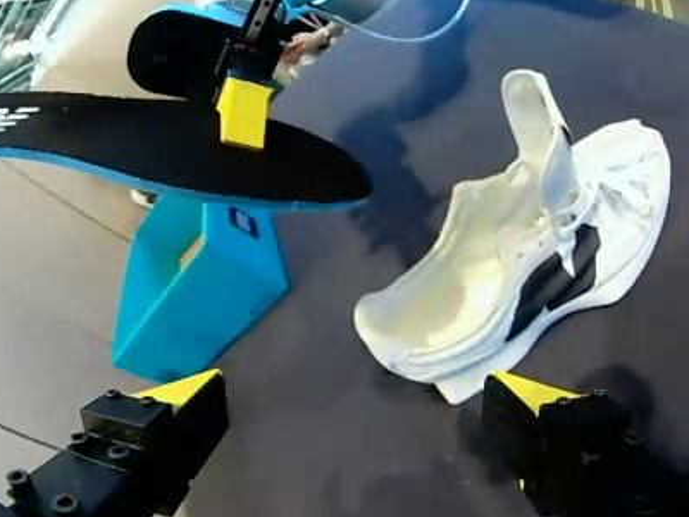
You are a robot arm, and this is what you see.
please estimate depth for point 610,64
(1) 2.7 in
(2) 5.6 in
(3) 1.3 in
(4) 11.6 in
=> 4
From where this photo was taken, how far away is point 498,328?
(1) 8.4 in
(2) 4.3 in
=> 1
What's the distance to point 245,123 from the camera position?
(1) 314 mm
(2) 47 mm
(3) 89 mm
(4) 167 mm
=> 4
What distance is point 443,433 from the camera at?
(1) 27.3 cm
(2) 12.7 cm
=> 1
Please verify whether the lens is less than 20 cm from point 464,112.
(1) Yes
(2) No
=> 2
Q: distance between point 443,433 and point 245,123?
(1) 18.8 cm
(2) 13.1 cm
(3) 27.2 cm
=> 3
